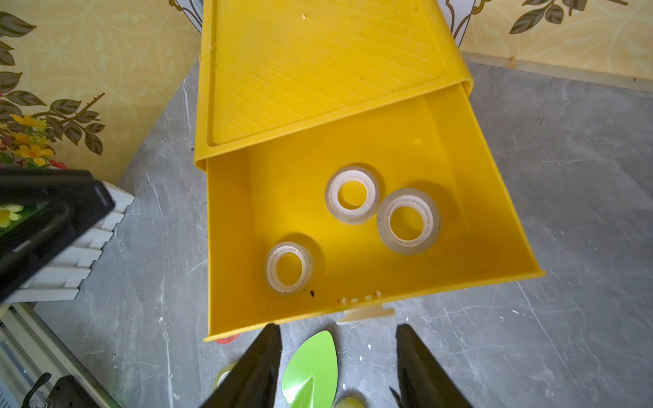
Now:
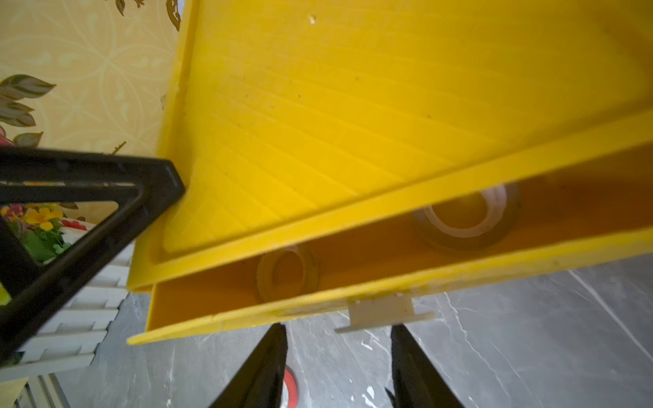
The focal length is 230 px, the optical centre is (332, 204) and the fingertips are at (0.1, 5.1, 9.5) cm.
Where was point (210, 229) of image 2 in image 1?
[243, 131]
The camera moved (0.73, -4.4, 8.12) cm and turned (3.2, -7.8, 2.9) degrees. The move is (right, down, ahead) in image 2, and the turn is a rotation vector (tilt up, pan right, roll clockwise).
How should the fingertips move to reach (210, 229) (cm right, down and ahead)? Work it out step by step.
Match in image 1: (243, 131)
Lens distortion: small, but non-square pixels can throw off triangulation
Depth by eye ≈ 8.7 cm
Right of the camera = (x − centre x) × depth ÷ focal length = (210 − 332) × 8.7 ÷ 230 = -4.6 cm
Down from the camera = (y − centre y) × depth ÷ focal length = (229 − 204) × 8.7 ÷ 230 = 0.9 cm
From the fingertips = (right, down, depth) − fingertips = (-4.6, 0.9, 8.7) − (0.1, 5.1, 9.5) = (-4.7, -4.2, -0.8) cm
Would the fingertips close on that exact spot? no
